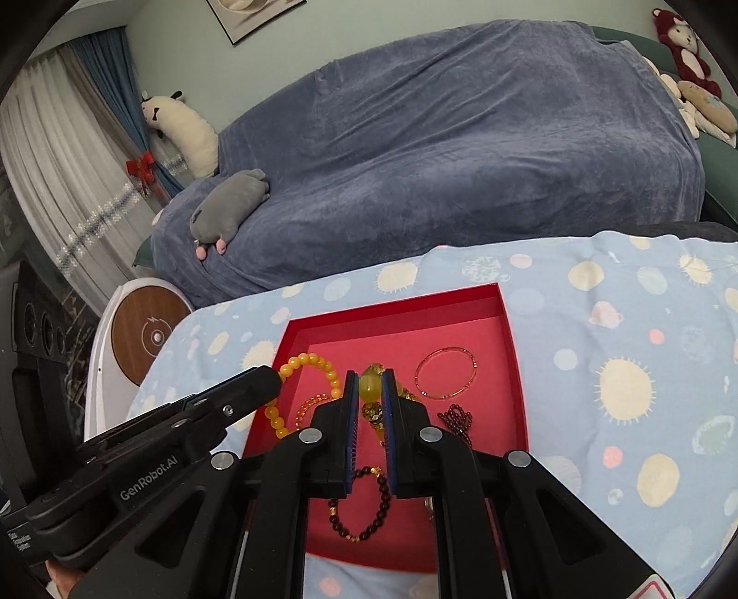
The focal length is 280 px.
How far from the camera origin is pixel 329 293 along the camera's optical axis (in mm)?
439

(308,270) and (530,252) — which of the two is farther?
(308,270)

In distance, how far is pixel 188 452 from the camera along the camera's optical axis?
0.066 meters

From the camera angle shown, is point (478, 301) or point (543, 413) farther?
point (478, 301)

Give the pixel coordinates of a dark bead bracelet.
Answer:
(365, 505)

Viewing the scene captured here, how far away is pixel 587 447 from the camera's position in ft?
0.523

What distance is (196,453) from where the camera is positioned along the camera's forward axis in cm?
6.9

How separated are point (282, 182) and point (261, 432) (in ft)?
4.114

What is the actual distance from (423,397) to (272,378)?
0.541ft

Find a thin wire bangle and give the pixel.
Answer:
[446, 372]

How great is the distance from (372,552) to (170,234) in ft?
4.421

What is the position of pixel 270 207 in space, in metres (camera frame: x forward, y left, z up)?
(1.070, 0.407, 0.423)

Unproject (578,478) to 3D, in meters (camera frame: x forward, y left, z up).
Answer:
(0.147, -0.159, -0.129)

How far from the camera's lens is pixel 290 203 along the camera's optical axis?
1.013m

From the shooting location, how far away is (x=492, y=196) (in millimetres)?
675

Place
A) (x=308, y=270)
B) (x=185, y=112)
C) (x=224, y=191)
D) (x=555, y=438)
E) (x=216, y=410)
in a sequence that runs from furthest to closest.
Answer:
(x=185, y=112), (x=224, y=191), (x=308, y=270), (x=555, y=438), (x=216, y=410)

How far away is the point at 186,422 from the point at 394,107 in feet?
3.907

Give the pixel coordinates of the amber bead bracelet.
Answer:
[371, 385]

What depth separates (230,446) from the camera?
29.9 cm

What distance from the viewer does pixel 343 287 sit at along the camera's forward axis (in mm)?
436
